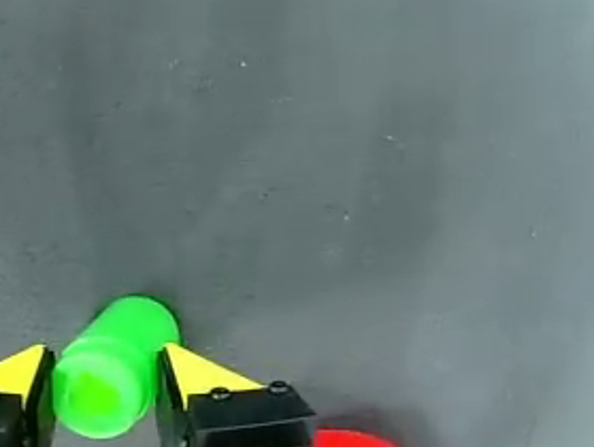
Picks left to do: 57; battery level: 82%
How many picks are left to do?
57 picks
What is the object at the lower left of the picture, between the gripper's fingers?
It is a bright green, cylinder-shaped object.
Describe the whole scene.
A gripper with black and yellow fingers is around a bright green cylinder at the lower left, above a plain dark grey surface. Part of a red object shows at the bottom edge. The rest of the surface is empty apart from small specks and scuffs.
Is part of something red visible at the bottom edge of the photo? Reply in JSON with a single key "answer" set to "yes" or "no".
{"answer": "yes"}
Camera-to-green cylinder located at (x=116, y=358) range? Roughly is fine.
roughly 9 cm
Say the depth of pixel (x=186, y=269). Roughly is fine.
roughly 14 cm
